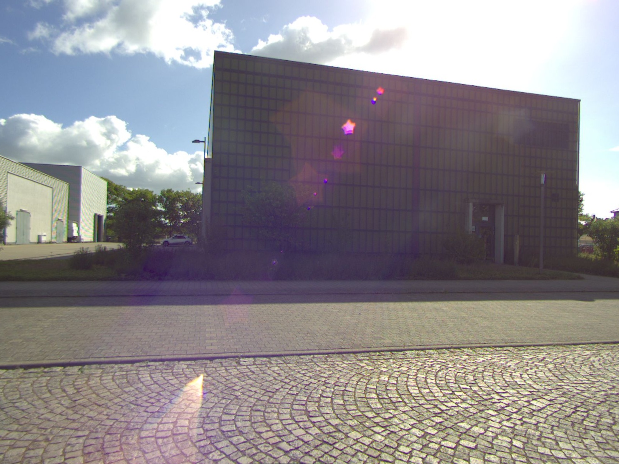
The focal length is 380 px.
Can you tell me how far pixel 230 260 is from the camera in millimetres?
12221

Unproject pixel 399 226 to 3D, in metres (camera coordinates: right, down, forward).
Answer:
(5.06, -0.33, 21.79)

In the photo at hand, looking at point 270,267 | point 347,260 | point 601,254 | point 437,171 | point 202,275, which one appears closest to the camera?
point 202,275

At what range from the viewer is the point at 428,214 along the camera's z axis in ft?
73.4

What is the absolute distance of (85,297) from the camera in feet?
24.6

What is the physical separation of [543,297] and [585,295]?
1.62m

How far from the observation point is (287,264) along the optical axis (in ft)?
42.1

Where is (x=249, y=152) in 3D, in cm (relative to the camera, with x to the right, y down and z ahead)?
(-310, -391, 1938)

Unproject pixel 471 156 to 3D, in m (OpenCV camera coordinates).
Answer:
(9.58, -4.32, 23.16)

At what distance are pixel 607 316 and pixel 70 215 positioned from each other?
211 ft

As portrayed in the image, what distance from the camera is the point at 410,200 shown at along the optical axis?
2199 centimetres

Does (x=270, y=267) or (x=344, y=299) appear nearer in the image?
(x=344, y=299)

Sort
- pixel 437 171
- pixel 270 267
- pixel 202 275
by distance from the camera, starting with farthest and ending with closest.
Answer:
pixel 437 171 → pixel 270 267 → pixel 202 275

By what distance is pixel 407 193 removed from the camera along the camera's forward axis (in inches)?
867

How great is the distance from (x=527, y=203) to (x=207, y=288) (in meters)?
22.2

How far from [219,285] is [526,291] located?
8.12 metres

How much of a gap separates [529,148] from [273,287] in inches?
854

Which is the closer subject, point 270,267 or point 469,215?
point 270,267

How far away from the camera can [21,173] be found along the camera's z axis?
1627 inches

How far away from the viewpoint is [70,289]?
8114 millimetres

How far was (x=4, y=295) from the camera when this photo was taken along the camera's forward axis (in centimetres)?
728

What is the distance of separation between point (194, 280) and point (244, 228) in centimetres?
935

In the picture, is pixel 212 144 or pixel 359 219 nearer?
pixel 212 144
